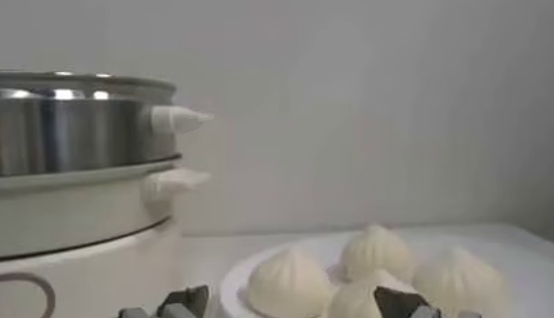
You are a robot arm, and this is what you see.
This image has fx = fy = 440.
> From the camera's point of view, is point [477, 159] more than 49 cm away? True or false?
true
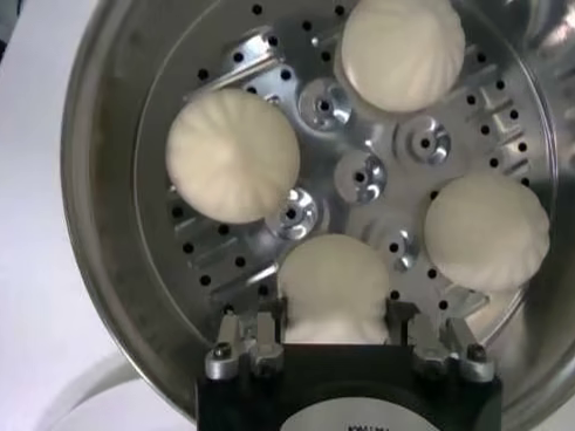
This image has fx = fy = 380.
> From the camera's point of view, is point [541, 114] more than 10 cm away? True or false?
true
